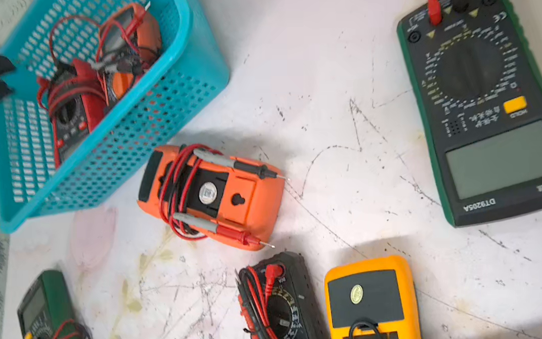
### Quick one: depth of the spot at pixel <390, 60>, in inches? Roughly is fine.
12 in

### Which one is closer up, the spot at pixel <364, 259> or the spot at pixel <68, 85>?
the spot at pixel <364, 259>

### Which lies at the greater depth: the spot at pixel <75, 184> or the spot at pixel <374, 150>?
the spot at pixel <75, 184>

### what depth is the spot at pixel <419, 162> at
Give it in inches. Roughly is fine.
11 in

